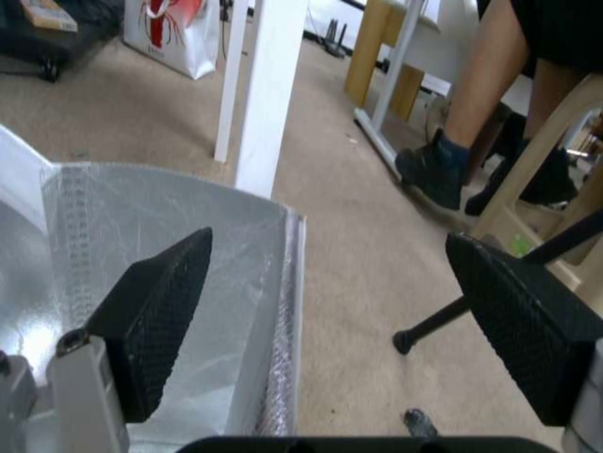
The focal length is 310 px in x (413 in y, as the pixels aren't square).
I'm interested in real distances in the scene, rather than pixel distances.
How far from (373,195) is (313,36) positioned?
7.317 feet

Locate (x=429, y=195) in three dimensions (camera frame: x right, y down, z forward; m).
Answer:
(0.395, -0.078, 0.962)

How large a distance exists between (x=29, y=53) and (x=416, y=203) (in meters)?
1.124

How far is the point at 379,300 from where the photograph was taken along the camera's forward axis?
610 millimetres

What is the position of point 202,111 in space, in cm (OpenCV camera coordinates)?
(-32.5, -28.3, 98.2)

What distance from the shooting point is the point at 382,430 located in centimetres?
42.5

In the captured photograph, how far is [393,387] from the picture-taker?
18.82 inches

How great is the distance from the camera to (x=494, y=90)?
821 mm

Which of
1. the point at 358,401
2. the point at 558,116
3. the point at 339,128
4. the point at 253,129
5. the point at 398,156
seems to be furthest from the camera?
the point at 339,128

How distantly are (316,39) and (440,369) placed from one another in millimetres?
2714

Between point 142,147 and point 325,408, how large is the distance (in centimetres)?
60.9

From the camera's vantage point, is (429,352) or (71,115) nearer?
(429,352)

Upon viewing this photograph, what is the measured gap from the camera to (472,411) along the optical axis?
1.639 ft

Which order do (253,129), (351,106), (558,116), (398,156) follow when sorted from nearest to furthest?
(253,129), (558,116), (398,156), (351,106)

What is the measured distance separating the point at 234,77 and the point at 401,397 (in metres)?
0.606

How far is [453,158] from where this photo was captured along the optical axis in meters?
0.903

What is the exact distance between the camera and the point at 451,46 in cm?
125.5

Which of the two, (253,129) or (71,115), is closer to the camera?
(253,129)

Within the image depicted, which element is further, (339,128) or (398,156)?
(339,128)

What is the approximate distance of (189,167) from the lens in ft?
2.396

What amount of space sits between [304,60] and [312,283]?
1.747m

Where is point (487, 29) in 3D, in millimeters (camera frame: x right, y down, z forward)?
(478, -390, 790)

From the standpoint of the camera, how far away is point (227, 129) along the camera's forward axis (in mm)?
772
